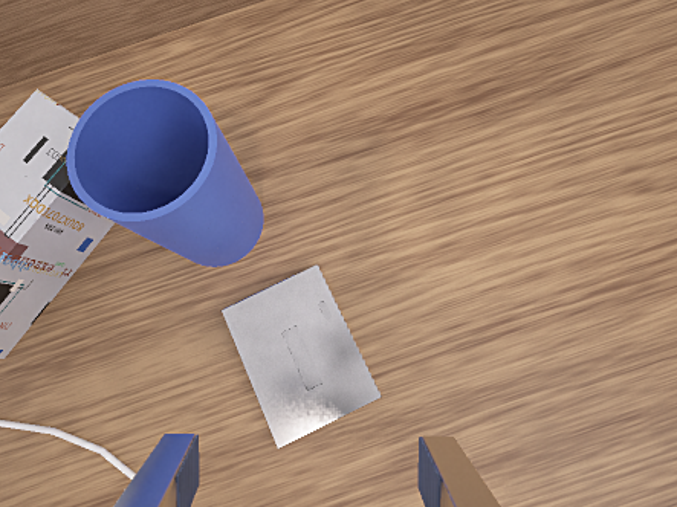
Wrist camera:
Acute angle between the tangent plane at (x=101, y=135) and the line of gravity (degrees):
0°
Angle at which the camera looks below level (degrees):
78°
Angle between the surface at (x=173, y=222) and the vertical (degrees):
0°
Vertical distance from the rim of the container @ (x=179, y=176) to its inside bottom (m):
0.104 m
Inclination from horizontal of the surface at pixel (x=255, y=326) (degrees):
0°
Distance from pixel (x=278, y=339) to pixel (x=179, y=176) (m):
0.114 m
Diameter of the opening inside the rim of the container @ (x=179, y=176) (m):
0.056 m
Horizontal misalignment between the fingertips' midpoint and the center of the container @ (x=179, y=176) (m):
0.129 m
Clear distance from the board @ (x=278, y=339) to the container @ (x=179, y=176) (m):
0.025 m
